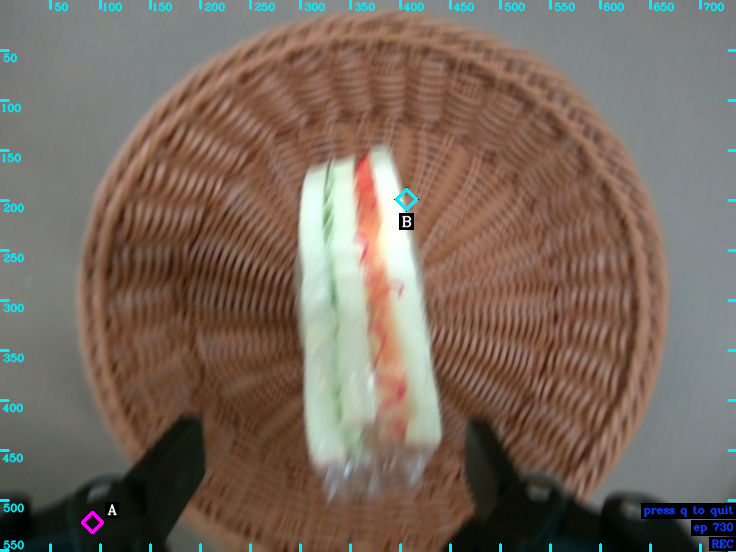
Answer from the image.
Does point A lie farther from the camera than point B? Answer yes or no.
No.
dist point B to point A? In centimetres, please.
Going straight from point B to point A covers 20.3 cm.
